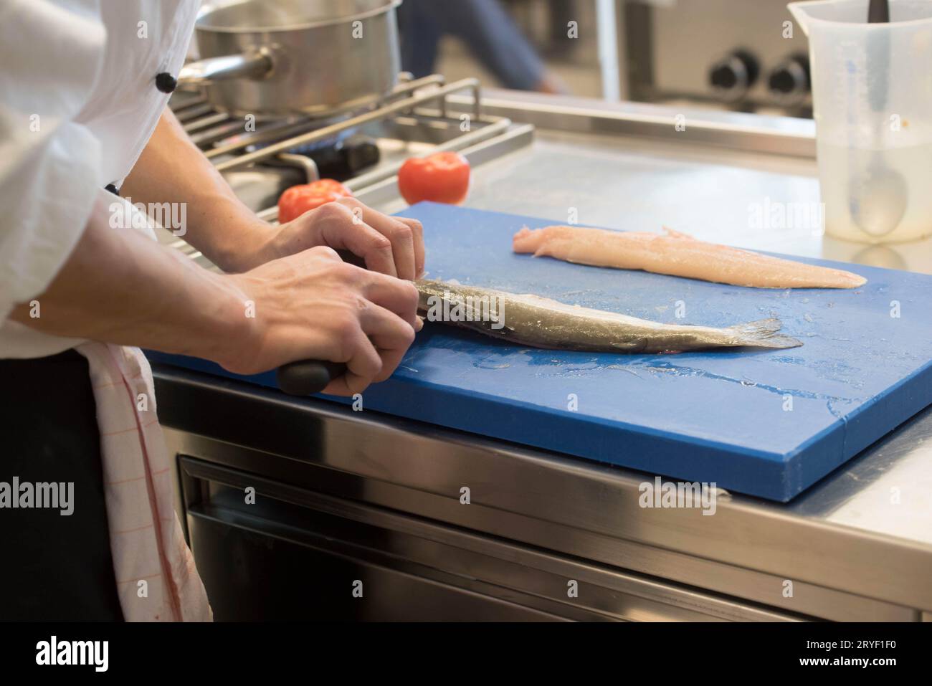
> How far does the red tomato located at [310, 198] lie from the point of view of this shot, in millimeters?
1603mm
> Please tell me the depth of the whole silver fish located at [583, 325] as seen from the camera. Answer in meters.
1.291m
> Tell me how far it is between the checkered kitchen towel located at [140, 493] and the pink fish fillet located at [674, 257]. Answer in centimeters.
46.1cm
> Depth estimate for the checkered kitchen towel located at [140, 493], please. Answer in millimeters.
1246mm
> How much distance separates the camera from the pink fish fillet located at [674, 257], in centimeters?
141.9cm
